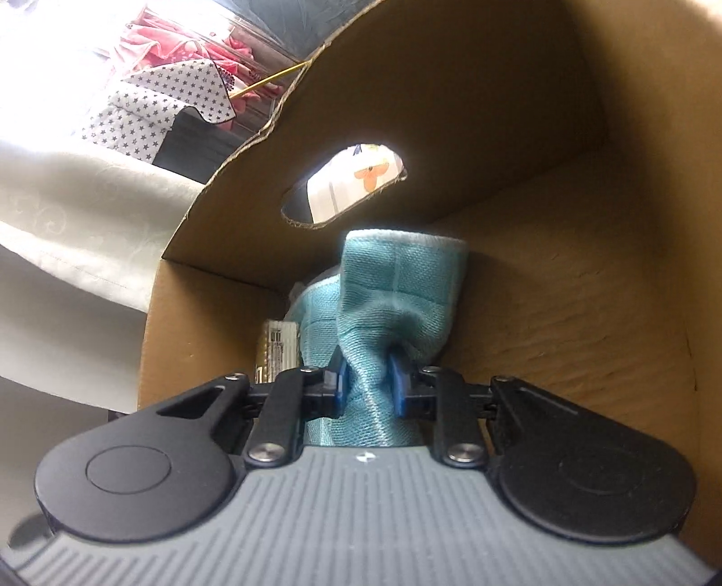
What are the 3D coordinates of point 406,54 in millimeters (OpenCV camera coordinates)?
(12, -69, 87)

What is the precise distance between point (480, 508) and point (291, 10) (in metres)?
1.42

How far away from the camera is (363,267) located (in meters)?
0.12

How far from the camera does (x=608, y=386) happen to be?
10.1 cm

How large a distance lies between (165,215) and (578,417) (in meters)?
0.72

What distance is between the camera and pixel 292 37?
42.35 inches

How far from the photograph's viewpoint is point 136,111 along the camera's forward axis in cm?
61.6

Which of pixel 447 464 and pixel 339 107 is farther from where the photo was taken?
pixel 339 107

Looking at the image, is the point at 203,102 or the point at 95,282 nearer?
the point at 95,282

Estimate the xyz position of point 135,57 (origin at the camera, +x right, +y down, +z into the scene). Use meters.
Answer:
(-0.867, -0.816, 0.804)

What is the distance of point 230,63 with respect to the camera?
46.14 inches

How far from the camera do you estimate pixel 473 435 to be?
63 mm

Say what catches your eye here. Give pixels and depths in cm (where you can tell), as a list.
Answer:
- teal cloth [397,289]: 12.1 cm
- cardboard box [564,158]
- gold packet [275,352]

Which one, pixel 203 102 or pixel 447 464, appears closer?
pixel 447 464

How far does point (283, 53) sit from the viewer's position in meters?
1.18

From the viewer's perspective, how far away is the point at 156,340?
0.666 feet

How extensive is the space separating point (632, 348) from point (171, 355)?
0.27m

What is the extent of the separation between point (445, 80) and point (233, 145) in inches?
37.84
